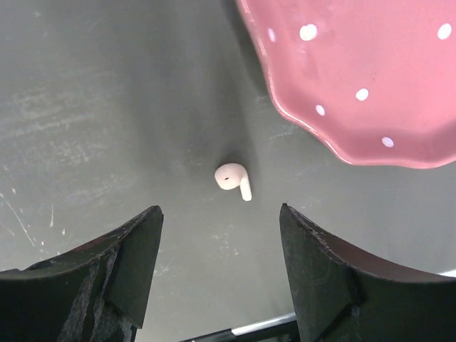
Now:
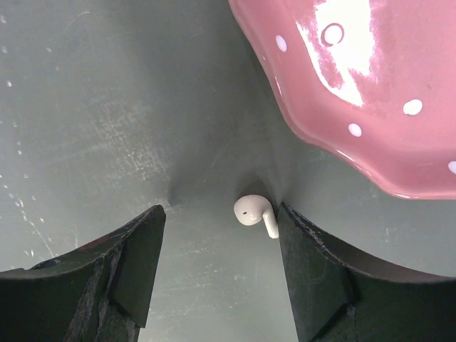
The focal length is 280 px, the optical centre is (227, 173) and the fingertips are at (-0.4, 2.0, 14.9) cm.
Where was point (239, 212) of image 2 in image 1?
[220, 178]
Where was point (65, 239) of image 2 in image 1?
[40, 208]
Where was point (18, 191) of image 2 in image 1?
out of view
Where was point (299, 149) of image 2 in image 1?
[271, 124]
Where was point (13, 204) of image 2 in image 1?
out of view
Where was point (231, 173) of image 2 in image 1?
[214, 144]
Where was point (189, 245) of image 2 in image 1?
[169, 210]
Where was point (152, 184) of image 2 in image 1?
[139, 154]
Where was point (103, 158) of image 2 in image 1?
[90, 128]
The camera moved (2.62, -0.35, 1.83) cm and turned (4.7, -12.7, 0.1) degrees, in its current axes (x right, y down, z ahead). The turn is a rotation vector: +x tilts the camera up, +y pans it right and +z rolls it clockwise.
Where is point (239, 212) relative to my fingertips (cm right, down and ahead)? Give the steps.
Match in image 1: (220, 178)
Lens distortion: small
Corrected for the turn = (220, 178) rotated by (-4.7, 12.7, -0.1) degrees = (283, 201)
Shift in x = 283 - 239 = 44 px
Pixels from centre = 283 - 227 = 56 px
Depth = (focal length * move right - pixels from centre * move ahead) / shift = (280 * 2.62 - 56 * 1.83) / 44 = (733.6 - 102.48) / 44 = 631.12 / 44 = 14.3 cm
Right of the camera = (x - centre x) * depth / focal length = (239 - 227) * 14.3 / 280 = 0.6 cm
Down from the camera = (y - centre y) * depth / focal length = (212 - 173) * 14.3 / 280 = 2.0 cm
Offset = (right, down, depth) - fingertips = (0.6, 2.0, 14.3) - (-0.4, 2.0, 14.9) = (1.0, 0.0, -0.6) cm
Would the fingertips close on that exact spot? yes
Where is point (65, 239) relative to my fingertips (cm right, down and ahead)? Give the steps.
Match in image 1: (40, 208)
Lens distortion: small
Corrected for the turn = (40, 208) rotated by (-4.7, 12.7, -0.1) degrees = (118, 227)
Shift in x = 118 - 65 = 53 px
Pixels from centre = 118 - 227 = -109 px
Depth = (focal length * move right - pixels from centre * move ahead) / shift = (280 * 2.62 - (-109) * 1.83) / 53 = (733.6 - (-199.47)) / 53 = 933.07 / 53 = 17.6 cm
Right of the camera = (x - centre x) * depth / focal length = (65 - 227) * 17.6 / 280 = -10.2 cm
Down from the camera = (y - centre y) * depth / focal length = (239 - 173) * 17.6 / 280 = 4.1 cm
Offset = (right, down, depth) - fingertips = (-10.2, 4.1, 17.6) - (-0.4, 2.0, 14.9) = (-9.8, 2.1, 2.7) cm
Would the fingertips close on that exact spot? no
